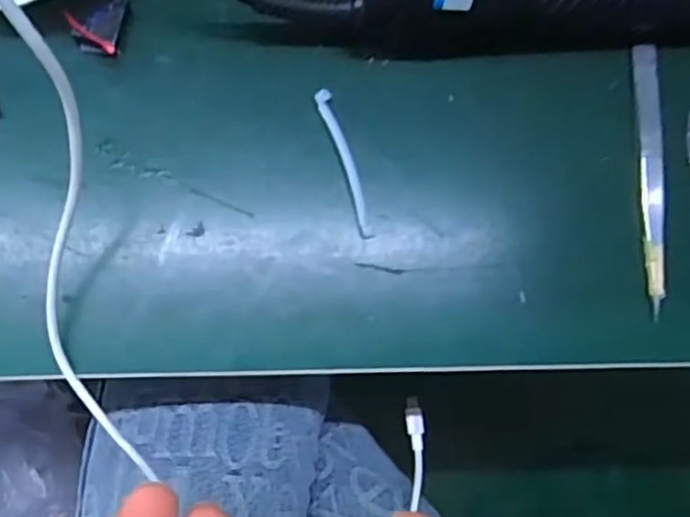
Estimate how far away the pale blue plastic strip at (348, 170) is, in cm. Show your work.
Edges: (320, 89), (371, 238)
Real size parallel to the image plane ~ 6.8 cm
Apparent size = sqrt((371 - 320)**2 + (238 - 89)**2) = 157 px
Focal length ~ 660 px
Depth = focal length * real size / apparent size = 660 * 6.8 / 157 = 28.6 cm
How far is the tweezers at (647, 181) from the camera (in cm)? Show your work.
Edges: (643, 45), (659, 311)
Real size parallel to the image plane ~ 11.8 cm
Apparent size = sqrt((659 - 643)**2 + (311 - 45)**2) = 266 px
Depth = focal length * real size / apparent size = 660 * 11.8 / 266 = 29.3 cm
